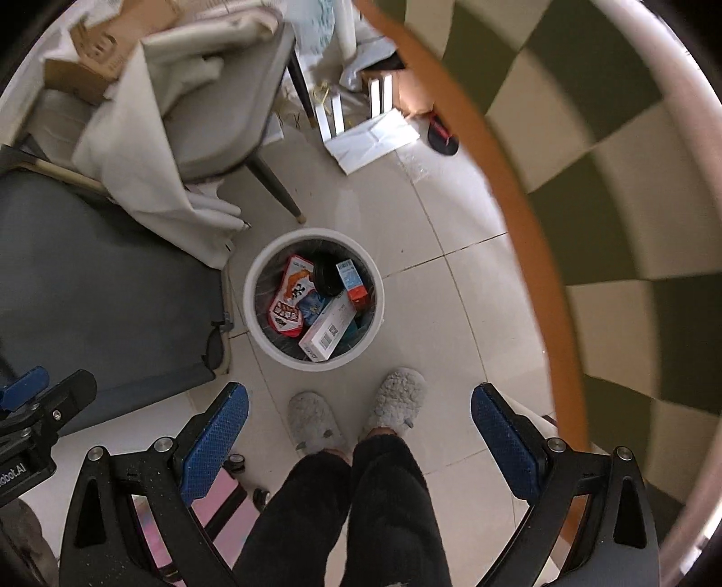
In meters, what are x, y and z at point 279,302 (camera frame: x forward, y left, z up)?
(0.547, 0.158, 0.006)

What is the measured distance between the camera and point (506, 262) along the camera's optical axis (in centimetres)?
70.0

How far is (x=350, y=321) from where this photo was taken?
506mm

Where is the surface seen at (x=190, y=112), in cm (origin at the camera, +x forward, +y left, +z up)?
(31.1, 27.2, 31.4)

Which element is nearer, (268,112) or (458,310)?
(268,112)

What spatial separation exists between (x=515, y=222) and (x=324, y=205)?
0.61 metres

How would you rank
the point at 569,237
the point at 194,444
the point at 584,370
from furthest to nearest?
the point at 584,370 > the point at 569,237 > the point at 194,444

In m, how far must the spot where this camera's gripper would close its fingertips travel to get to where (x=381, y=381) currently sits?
0.61

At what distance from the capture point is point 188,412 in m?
0.62

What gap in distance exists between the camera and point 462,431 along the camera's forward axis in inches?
27.45

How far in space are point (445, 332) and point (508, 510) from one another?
72.5cm

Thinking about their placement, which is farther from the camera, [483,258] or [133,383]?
[483,258]

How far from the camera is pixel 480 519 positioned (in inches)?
26.85

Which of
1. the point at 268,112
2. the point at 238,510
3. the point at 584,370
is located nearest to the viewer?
the point at 584,370

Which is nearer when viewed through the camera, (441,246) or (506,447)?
(506,447)

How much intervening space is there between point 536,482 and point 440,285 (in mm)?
683

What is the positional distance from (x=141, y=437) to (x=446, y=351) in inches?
30.78

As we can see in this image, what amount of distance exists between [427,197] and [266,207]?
0.45 metres

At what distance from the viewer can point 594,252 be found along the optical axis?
0.12 metres

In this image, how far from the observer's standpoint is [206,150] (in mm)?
310

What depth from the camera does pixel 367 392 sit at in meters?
0.71

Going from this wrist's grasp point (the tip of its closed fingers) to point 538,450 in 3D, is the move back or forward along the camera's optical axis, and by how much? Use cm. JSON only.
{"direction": "back", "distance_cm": 6.6}

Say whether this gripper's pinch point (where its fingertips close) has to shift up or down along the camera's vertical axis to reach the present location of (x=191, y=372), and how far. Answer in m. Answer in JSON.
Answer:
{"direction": "down", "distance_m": 0.122}

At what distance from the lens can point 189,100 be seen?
31.1 cm

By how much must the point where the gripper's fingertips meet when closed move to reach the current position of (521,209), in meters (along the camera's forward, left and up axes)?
(0.049, -0.125, 0.110)

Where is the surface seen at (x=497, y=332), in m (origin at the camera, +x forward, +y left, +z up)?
(0.699, -0.383, -0.073)

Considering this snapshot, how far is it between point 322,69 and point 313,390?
97.8 cm
